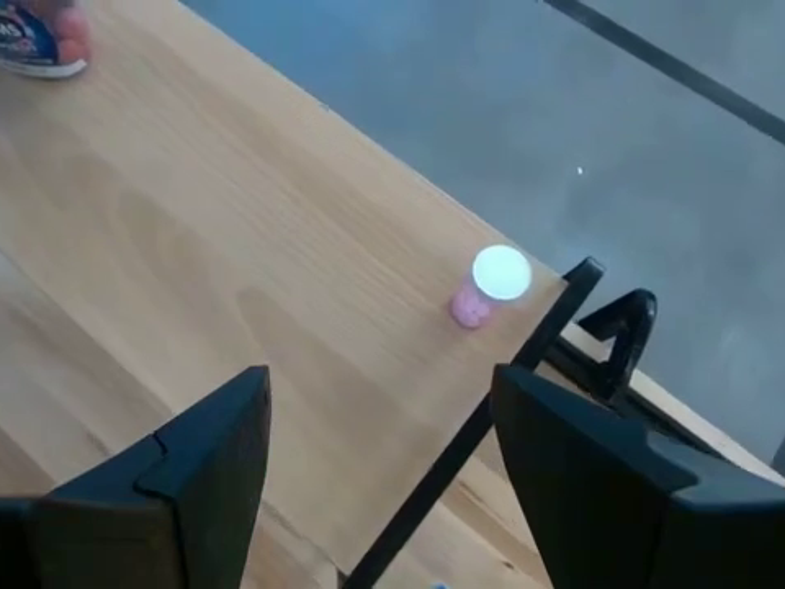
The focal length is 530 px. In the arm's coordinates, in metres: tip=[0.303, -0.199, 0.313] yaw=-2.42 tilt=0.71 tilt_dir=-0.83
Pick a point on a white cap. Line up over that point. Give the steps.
White cap: pixel (493, 283)
Where the gripper would land: (367, 447)
Offset right in the image ≈ 0.055 m
Offset up in the image ≈ 0.066 m
Image right, in the arm's axes = (cos(yaw), sin(yaw)) = (cos(-2.42), sin(-2.42)) = (-0.751, -0.661)
Image up, in the arm's axes = (-sin(yaw), cos(yaw)) = (0.661, -0.751)
Move = offset right × image right + offset up × image up = 0.055 × (-0.751, -0.661) + 0.066 × (0.661, -0.751) = (0.002, -0.086) m
Goal = tip + move = (0.303, -0.199) + (0.002, -0.086) = (0.305, -0.285) m
Distance to move = √(0.002² + (-0.086)²) = 0.086 m
Lined up before the move (within 0.02 m)? 0.086 ≥ 0.02, so no
